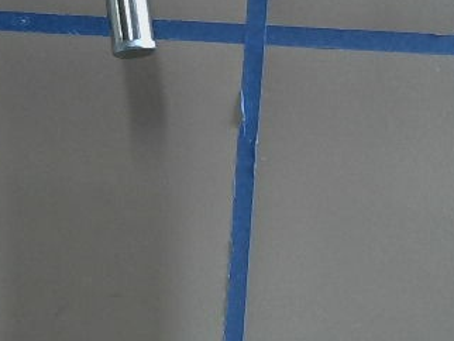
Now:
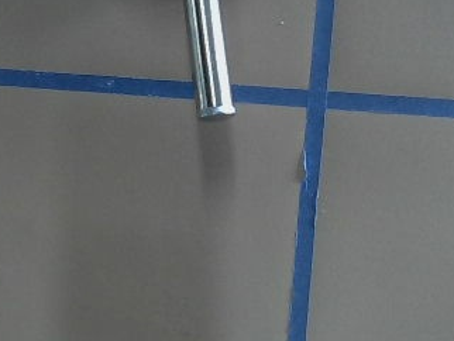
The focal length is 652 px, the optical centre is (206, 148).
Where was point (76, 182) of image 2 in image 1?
out of view
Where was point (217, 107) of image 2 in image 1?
[134, 41]
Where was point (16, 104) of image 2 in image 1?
out of view
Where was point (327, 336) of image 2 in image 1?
[269, 293]
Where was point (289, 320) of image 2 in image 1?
[228, 277]
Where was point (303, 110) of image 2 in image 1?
[240, 47]
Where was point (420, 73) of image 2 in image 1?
[368, 3]
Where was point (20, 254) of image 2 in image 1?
out of view
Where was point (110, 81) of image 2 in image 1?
[25, 17]
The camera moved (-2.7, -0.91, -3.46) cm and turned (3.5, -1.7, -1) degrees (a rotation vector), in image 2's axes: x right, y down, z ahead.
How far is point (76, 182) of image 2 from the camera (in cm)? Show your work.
In image 1: out of view, so can't triangulate
Depth by eye ≈ 37.7 cm
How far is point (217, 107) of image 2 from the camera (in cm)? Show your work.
In image 1: (134, 41)
Lens distortion: small
With the camera's turn undone = (134, 41) rotated by (-3.5, 1.7, 1) degrees = (156, 81)
Disparity in x = 156 − 217 = -61 px
Pixels from centre = 156 − 206 = -50 px
Depth = (focal length × move right − pixels from centre × move ahead) / disparity = (652 × (-2.7) − (-50) × (-3.46)) / (-61) = (-1760.4 − 173) / (-61) = -1933.4 / (-61) = 31.7 cm
